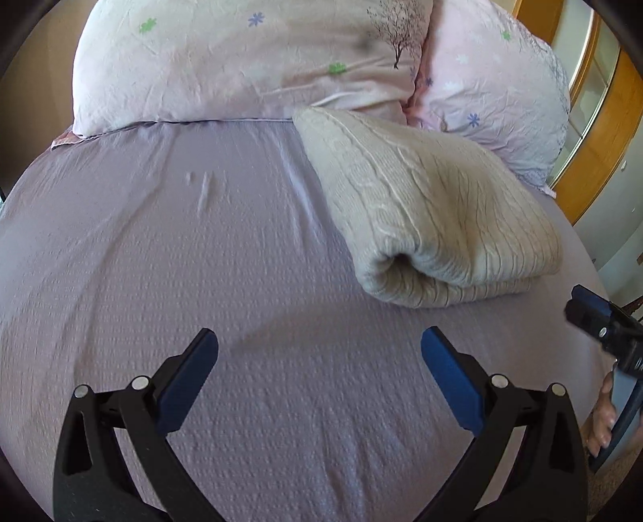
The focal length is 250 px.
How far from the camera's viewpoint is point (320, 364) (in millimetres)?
118

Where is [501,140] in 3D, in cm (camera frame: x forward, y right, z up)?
(31.4, 31.9, 21.6)

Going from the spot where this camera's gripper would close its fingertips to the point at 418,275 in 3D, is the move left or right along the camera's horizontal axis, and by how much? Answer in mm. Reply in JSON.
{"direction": "right", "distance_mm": 56}

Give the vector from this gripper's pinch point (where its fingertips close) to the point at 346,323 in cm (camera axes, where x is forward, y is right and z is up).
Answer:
(0.4, 1.4, 0.1)

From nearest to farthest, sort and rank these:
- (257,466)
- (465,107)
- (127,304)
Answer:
(257,466)
(127,304)
(465,107)

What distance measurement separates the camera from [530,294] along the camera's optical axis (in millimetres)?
182

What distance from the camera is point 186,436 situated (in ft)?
0.267

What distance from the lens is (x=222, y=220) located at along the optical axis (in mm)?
159

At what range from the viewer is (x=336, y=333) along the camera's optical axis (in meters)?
0.130

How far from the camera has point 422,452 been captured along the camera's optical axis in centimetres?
9.5

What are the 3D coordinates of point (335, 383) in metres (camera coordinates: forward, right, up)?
(0.114, 0.006, -0.061)

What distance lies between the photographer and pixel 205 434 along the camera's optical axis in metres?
0.085

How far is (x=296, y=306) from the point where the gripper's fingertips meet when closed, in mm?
18

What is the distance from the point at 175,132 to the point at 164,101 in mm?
46

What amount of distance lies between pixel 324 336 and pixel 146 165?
23.0 cm

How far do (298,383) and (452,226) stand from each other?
0.370 feet

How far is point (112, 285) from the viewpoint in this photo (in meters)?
0.115

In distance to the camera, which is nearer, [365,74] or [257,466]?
[257,466]

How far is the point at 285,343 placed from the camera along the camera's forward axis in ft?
0.398

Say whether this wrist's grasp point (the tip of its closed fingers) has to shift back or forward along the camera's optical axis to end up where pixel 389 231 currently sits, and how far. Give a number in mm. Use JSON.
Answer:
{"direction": "back", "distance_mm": 34}

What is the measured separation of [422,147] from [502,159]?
0.386m

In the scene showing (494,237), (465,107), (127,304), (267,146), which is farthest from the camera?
(465,107)

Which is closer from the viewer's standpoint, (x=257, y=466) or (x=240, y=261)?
(x=257, y=466)

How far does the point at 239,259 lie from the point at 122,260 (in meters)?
0.085

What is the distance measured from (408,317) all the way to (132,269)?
17.8cm

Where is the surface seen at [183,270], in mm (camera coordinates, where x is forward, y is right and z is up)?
(132, -84, -5)

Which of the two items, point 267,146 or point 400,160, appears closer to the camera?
point 400,160
